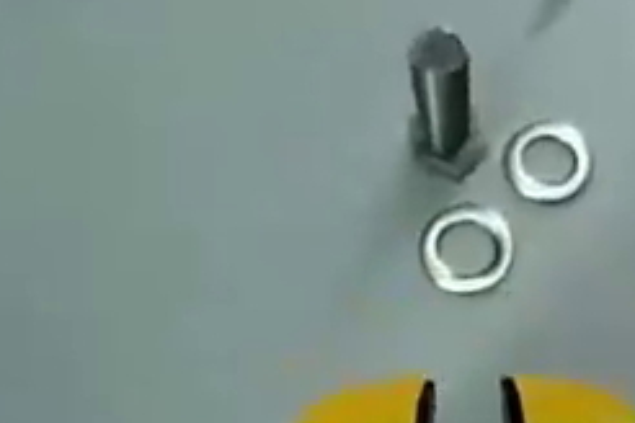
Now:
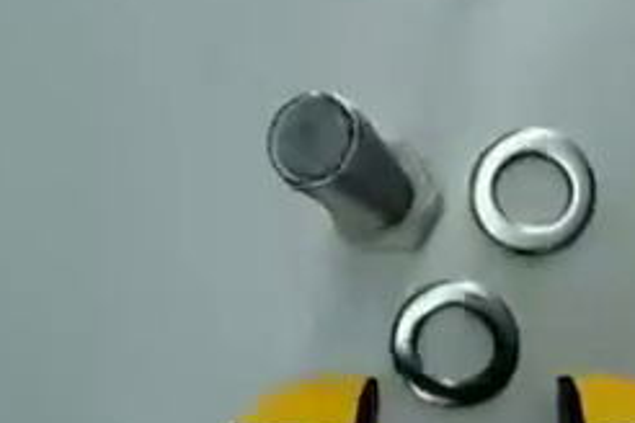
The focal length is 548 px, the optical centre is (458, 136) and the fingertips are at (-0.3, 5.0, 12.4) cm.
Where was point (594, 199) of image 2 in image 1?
[590, 181]
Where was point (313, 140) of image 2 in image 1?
[435, 52]
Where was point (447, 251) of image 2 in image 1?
[480, 183]
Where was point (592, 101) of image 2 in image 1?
[609, 123]
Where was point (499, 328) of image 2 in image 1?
[501, 247]
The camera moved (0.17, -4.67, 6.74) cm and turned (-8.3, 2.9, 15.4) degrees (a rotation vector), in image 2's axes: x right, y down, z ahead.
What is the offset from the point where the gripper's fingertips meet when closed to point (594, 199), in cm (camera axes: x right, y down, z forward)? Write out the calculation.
Same point in image 1: (590, 181)
Lens distortion: small
Without the rotation = (590, 181) rotated by (8.3, -2.9, -15.4) degrees = (558, 70)
Shift in y = 70 - 199 = -129 px
Pixels from centre = 70 - 136 = -66 px
Depth = (focal length * move down - pixels from centre * move ahead) / shift = (548 * (-4.67) - (-66) * 6.74) / (-129) = (-2559.16 - (-444.84)) / (-129) = -2114.32 / (-129) = 16.4 cm
Right of the camera = (x - centre x) * depth / focal length = (594 - 458) * 16.4 / 548 = 4.1 cm
Down from the camera = (y - centre y) * depth / focal length = (199 - 136) * 16.4 / 548 = 1.9 cm
Offset = (right, down, depth) - fingertips = (4.1, 1.9, 16.4) - (-0.3, 5.0, 12.4) = (4.4, -3.1, 4.0) cm
Is that point where the fingertips would close? no
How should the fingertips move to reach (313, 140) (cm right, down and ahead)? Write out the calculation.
Same point in image 1: (435, 52)
Lens distortion: small
Without the rotation = (435, 52) rotated by (8.3, -2.9, -15.4) degrees = (373, -18)
Shift in y = -18 - 140 = -158 px
Pixels from centre = -18 - 136 = -154 px
Depth = (focal length * move down - pixels from centre * move ahead) / shift = (548 * (-4.67) - (-154) * 6.74) / (-158) = (-2559.16 - (-1037.96)) / (-158) = -1521.2 / (-158) = 9.6 cm
Right of the camera = (x - centre x) * depth / focal length = (313 - 458) * 9.6 / 548 = -2.5 cm
Down from the camera = (y - centre y) * depth / focal length = (140 - 136) * 9.6 / 548 = 0.1 cm
Offset = (right, down, depth) - fingertips = (-2.5, 0.1, 9.6) - (-0.3, 5.0, 12.4) = (-2.2, -4.9, -2.8) cm
Is that point where the fingertips would close? no
